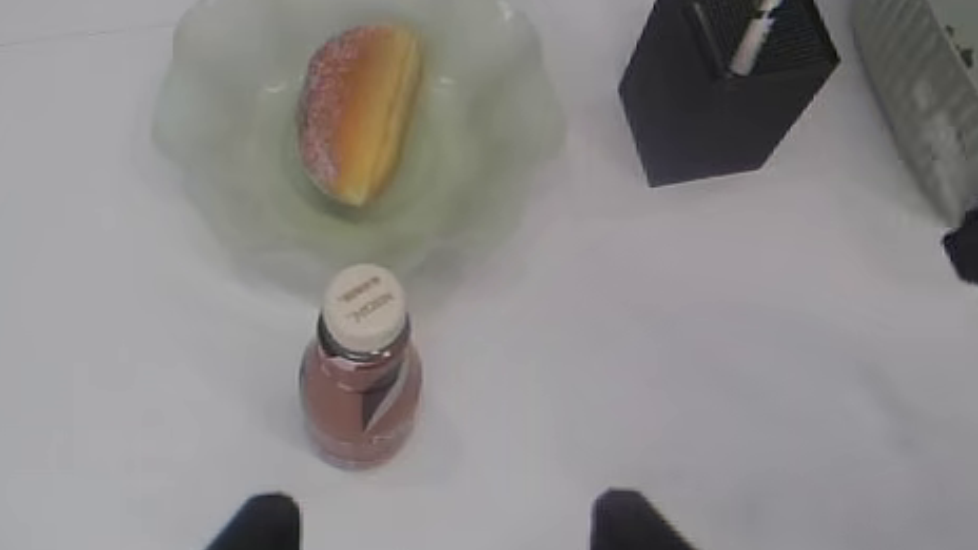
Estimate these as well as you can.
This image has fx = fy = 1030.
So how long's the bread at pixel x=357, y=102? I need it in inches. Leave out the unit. 4.0
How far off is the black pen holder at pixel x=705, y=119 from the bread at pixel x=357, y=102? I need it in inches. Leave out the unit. 7.2
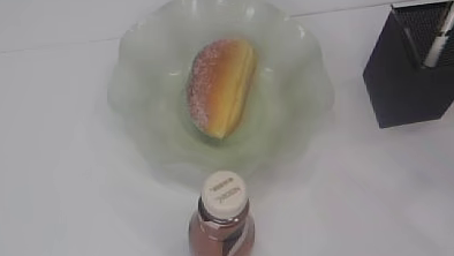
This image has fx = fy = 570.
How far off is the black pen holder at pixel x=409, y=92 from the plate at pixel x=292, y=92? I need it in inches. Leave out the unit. 4.8
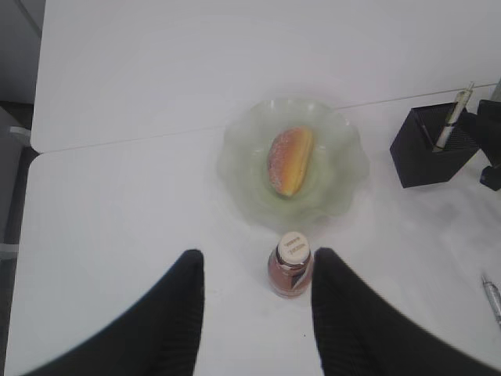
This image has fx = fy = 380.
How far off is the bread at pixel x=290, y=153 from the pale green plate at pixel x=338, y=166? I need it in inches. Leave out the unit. 3.4
